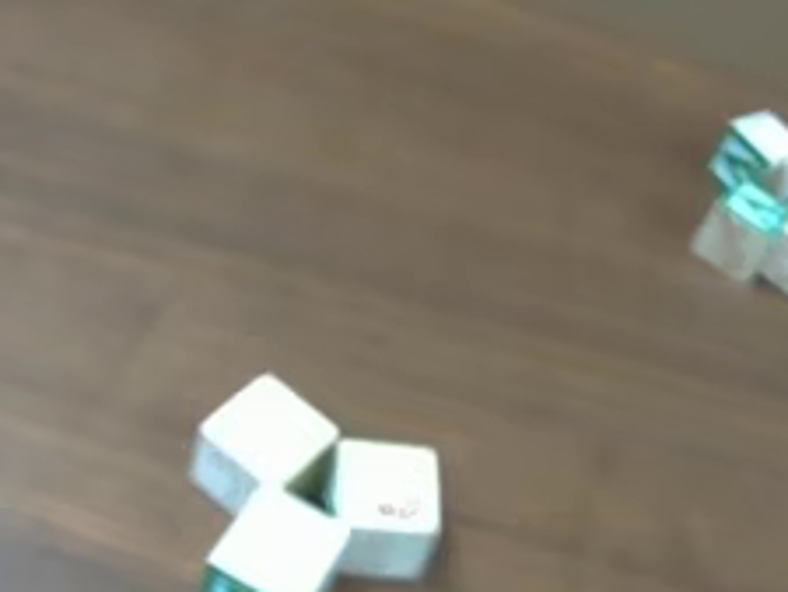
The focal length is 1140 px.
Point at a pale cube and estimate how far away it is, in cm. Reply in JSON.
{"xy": [264, 443], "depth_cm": 33.7}
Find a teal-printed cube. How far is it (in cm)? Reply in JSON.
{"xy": [765, 145], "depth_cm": 53.3}
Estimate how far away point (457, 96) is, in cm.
53.3
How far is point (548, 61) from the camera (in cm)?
57.6
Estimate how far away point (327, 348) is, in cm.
40.6
